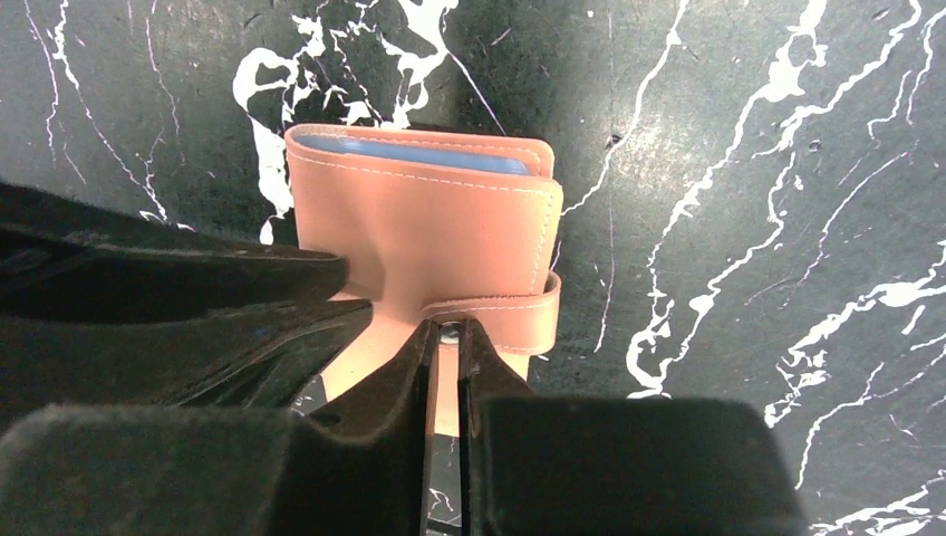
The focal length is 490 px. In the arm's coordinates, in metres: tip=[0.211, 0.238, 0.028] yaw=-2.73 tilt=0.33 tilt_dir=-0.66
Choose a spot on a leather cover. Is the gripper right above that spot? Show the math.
Leather cover: pixel (442, 231)
Where the gripper would land: (449, 326)
Error right in the image ≈ -0.002 m
Error up in the image ≈ 0.031 m
Image right, in the arm's axes = (cos(yaw), sin(yaw)) = (cos(-2.73), sin(-2.73)) = (-0.916, -0.400)
Image up, in the arm's axes = (-sin(yaw), cos(yaw)) = (0.400, -0.916)
Move = error right × image right + error up × image up = -0.002 × (-0.916, -0.400) + 0.031 × (0.400, -0.916) = (0.014, -0.028) m
Target = tip + move = (0.211, 0.238) + (0.014, -0.028) = (0.225, 0.210) m
Length of the move = √(0.014² + (-0.028)²) = 0.031 m
Lined up (within 0.02 m)? 0.031 ≥ 0.02, so no
